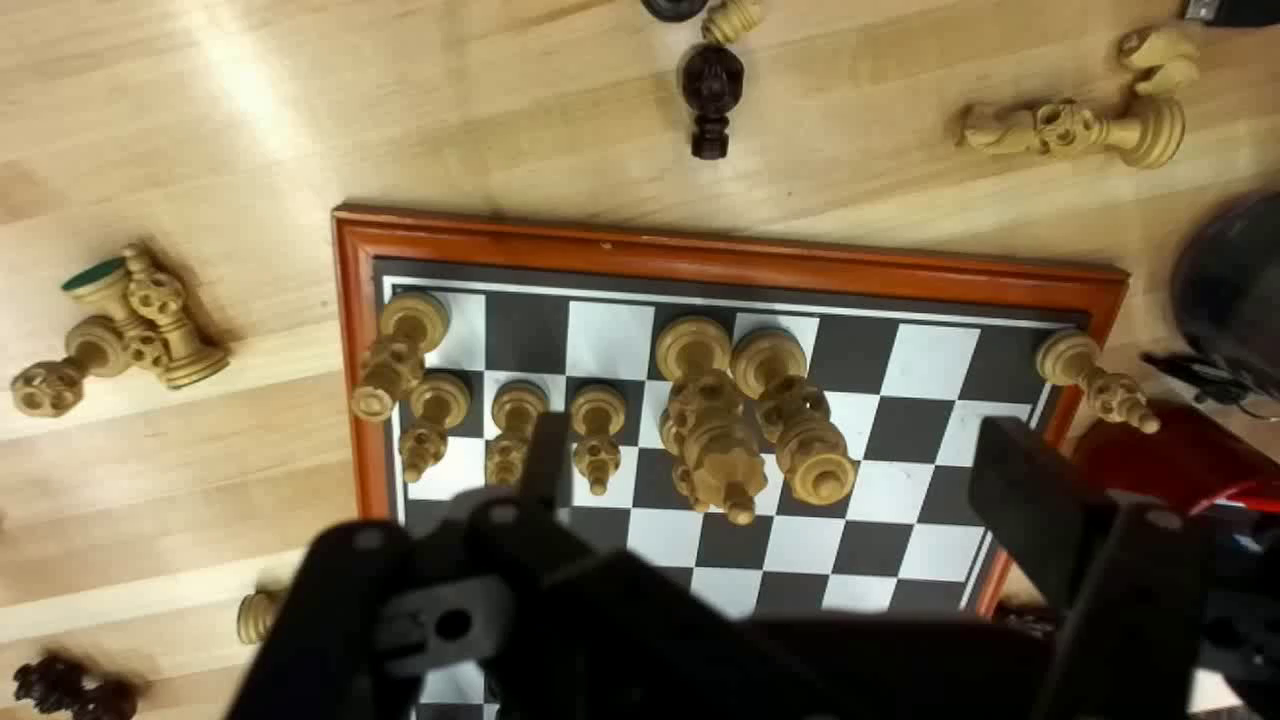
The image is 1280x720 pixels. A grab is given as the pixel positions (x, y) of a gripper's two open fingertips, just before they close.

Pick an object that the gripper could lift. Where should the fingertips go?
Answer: [[390, 403], [465, 457]]

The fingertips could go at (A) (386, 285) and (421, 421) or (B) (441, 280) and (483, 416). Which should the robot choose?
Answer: A

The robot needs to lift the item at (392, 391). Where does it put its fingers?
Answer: [[348, 330], [448, 383]]

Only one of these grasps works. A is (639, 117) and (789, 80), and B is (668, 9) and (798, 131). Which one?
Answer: A

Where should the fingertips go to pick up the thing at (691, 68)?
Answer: [[659, 103], [761, 101]]

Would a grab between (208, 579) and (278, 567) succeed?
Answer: No

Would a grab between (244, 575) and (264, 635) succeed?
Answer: Yes

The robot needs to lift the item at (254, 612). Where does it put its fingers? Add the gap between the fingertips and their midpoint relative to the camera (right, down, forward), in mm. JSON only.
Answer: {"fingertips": [[232, 607], [291, 605]], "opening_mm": 34, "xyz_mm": [-225, 145, 434]}

